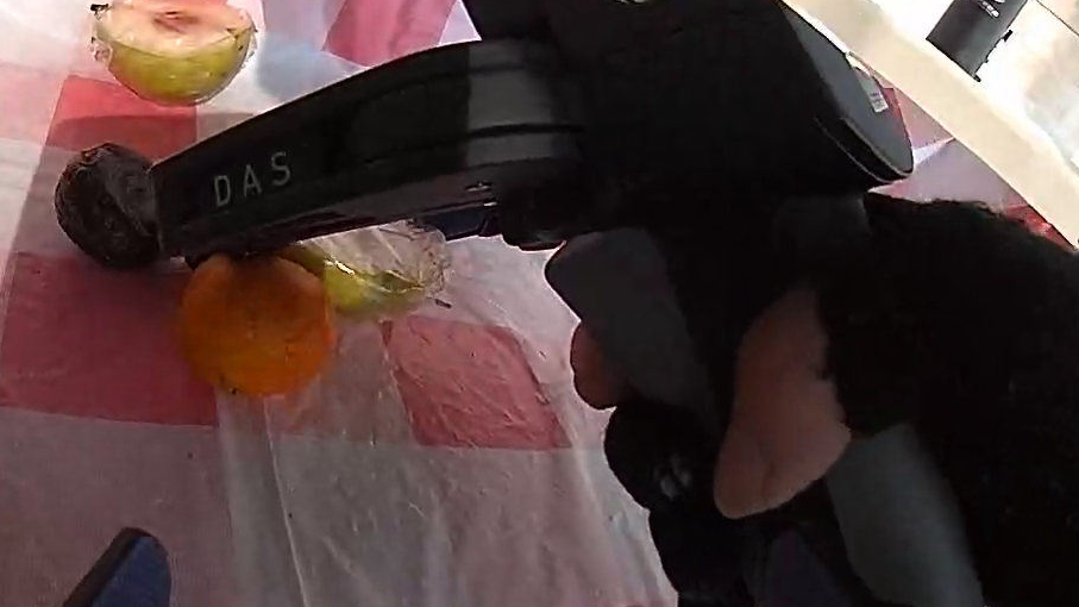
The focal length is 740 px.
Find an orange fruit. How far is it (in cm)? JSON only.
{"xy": [252, 323], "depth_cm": 16.0}
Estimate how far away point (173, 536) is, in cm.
14.5
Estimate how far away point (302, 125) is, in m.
0.12
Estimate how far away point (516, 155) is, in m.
0.10
